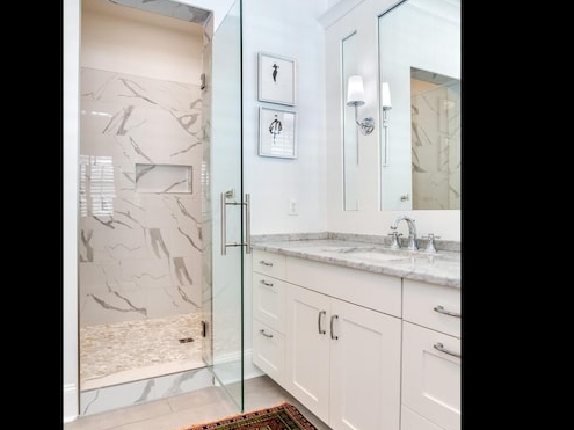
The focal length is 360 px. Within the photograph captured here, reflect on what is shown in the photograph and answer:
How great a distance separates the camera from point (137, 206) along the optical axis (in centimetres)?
307

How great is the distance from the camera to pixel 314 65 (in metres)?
2.46

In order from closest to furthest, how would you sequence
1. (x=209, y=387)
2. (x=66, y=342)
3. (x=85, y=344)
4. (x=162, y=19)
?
(x=66, y=342) → (x=209, y=387) → (x=85, y=344) → (x=162, y=19)

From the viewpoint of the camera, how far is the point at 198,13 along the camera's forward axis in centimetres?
210

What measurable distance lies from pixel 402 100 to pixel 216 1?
3.98 ft

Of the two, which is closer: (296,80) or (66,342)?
(66,342)

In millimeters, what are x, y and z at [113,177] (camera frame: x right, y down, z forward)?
(-1465, -313, 2963)

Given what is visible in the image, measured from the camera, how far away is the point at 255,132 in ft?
7.27

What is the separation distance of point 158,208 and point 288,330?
1.91 meters

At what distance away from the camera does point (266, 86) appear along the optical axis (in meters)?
2.22

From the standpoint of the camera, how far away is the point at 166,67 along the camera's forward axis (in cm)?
318

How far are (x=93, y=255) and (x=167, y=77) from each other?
168 centimetres

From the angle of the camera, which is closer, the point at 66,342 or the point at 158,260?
the point at 66,342

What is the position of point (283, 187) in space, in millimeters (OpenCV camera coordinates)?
(-24, -177, 2315)

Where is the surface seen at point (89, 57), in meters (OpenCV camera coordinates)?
(-1.60, -1.28, 2.86)

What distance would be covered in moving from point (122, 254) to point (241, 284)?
178 centimetres

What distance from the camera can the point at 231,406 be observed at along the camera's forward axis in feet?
5.94

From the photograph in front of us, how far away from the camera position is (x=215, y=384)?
2037 millimetres

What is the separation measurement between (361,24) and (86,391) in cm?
250

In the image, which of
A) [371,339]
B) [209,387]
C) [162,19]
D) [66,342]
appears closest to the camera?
[371,339]

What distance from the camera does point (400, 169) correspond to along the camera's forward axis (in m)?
1.98

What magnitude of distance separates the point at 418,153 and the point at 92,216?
8.19 ft
